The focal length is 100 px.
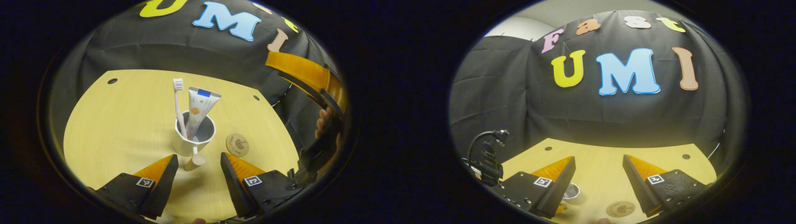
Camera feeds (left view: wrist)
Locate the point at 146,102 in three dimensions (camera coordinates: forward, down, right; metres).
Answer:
(0.328, -0.052, -0.194)

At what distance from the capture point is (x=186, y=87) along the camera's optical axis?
46.5 centimetres

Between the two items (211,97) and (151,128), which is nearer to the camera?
(211,97)

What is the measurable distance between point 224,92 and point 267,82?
0.45 m

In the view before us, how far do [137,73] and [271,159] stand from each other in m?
0.85

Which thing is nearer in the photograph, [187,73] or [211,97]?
[211,97]

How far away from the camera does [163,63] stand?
51.4 centimetres

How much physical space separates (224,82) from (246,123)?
0.37m

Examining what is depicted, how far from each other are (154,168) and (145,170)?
13 millimetres

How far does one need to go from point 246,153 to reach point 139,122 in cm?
37.8

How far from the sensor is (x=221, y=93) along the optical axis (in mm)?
509

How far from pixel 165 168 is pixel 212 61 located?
644 millimetres

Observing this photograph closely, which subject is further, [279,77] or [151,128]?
[279,77]

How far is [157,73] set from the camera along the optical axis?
1.608 feet

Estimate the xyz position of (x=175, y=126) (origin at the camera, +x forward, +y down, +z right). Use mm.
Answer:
(175, 23, -43)

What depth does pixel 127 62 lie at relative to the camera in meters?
0.43

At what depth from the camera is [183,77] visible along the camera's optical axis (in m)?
0.54

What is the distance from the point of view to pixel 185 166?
204 mm

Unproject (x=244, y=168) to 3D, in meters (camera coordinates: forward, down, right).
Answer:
(0.098, 0.074, 0.057)

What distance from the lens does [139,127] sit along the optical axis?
26.0cm

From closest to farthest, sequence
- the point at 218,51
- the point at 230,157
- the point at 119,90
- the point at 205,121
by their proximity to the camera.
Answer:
the point at 230,157
the point at 205,121
the point at 119,90
the point at 218,51

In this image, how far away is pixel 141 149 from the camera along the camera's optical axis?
0.721 feet

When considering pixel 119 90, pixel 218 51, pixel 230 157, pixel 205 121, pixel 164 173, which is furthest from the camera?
pixel 218 51
